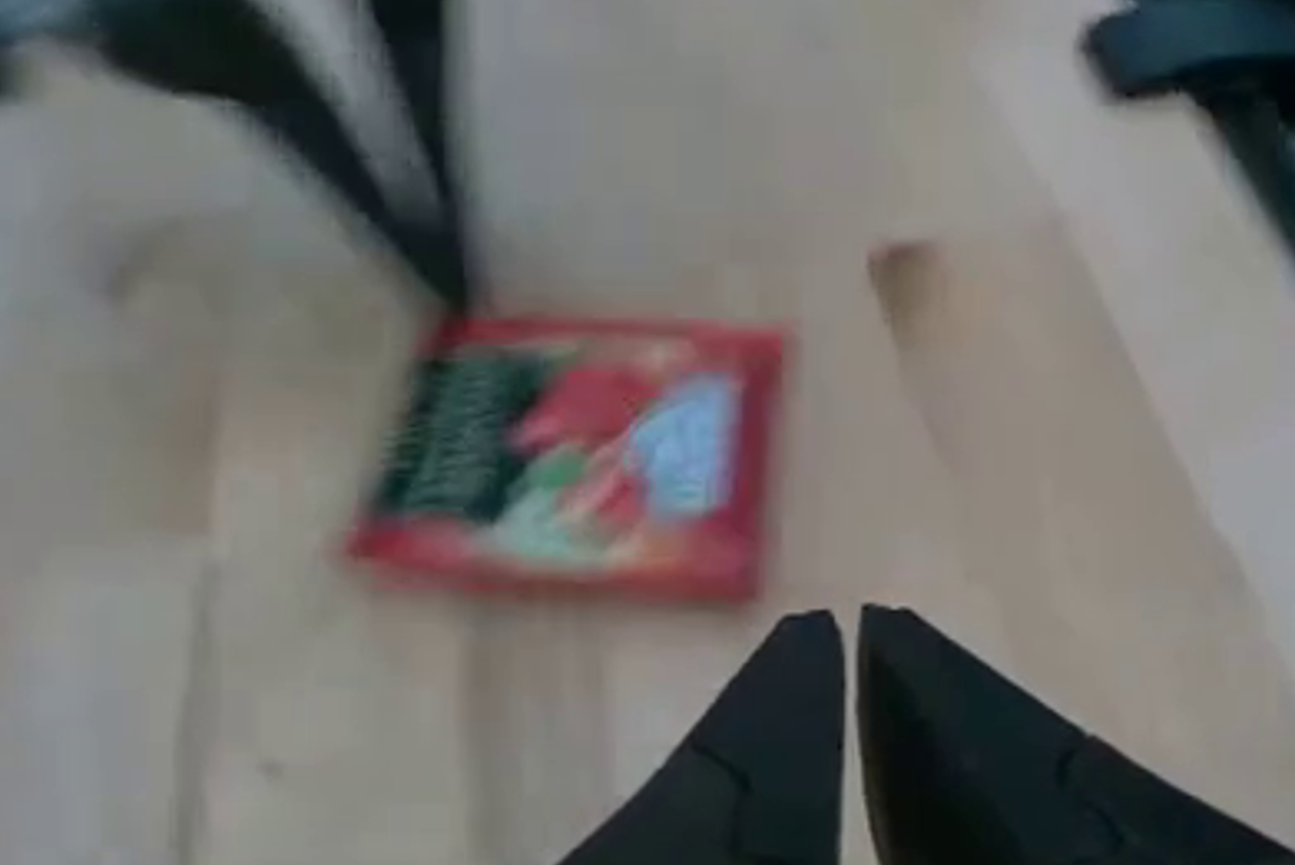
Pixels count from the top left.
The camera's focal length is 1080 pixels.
How wide is the red strawberry tea packet, so I know how far to open the claw, in cm?
7.5

Depth of the red strawberry tea packet from the viewer, in cm?
21.4

